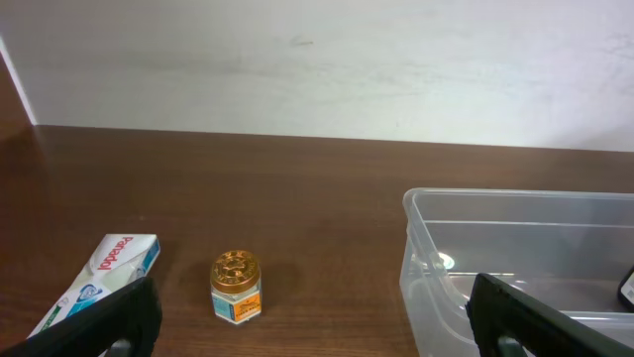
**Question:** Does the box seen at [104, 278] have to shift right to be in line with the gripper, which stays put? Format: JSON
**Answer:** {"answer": true}

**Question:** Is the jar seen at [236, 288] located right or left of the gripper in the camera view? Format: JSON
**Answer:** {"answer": "left"}

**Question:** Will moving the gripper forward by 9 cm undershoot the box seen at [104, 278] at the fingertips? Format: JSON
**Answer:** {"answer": true}

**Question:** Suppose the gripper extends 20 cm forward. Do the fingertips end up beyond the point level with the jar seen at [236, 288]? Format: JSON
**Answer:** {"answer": true}

